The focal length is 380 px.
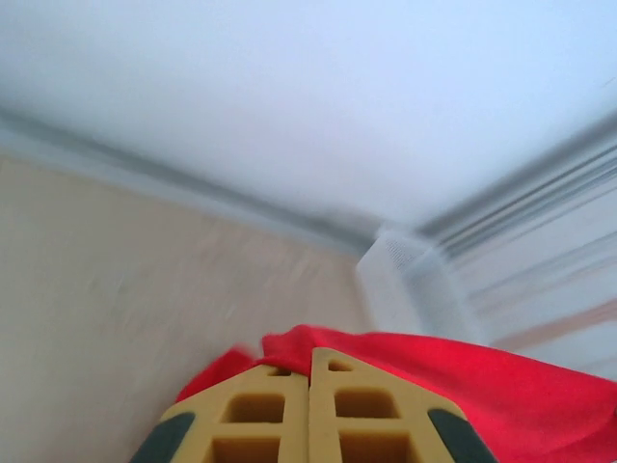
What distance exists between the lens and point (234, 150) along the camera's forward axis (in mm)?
616

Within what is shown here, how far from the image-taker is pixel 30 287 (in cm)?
36.7

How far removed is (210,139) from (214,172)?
0.247 ft

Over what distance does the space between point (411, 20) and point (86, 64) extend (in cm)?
41.0

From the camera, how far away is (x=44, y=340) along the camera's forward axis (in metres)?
0.35

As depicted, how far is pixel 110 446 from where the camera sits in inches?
13.64

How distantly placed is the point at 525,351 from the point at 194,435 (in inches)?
32.71

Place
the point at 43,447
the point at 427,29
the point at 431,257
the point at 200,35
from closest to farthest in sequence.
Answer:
the point at 43,447 < the point at 200,35 < the point at 427,29 < the point at 431,257

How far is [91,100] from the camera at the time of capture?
49.7 cm

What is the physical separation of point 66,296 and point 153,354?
0.360ft

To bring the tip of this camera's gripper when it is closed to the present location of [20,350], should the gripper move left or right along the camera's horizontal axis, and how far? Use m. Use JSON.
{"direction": "left", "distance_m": 0.258}

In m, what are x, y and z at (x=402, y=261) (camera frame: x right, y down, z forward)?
(0.225, 0.075, 0.863)

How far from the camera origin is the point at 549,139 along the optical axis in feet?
2.41

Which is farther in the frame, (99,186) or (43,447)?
(99,186)

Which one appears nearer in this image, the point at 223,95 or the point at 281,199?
the point at 223,95

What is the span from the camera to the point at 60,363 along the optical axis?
35.2cm

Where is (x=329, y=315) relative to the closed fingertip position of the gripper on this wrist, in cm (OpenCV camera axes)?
(4.2, 11.6, 55.8)

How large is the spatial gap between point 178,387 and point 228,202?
316 millimetres

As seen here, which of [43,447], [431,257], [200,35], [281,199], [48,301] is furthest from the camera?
[431,257]

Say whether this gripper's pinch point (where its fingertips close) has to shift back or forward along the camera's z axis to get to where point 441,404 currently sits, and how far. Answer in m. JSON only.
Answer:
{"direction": "back", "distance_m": 0.029}

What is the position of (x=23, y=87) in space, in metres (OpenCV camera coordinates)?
(-0.352, -0.177, 0.466)

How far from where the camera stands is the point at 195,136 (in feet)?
1.89

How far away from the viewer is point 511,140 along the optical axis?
28.26 inches

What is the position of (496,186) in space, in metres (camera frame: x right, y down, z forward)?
(0.430, -0.095, 0.836)

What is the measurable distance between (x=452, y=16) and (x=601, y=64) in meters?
0.30

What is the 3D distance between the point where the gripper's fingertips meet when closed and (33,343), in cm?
36.5
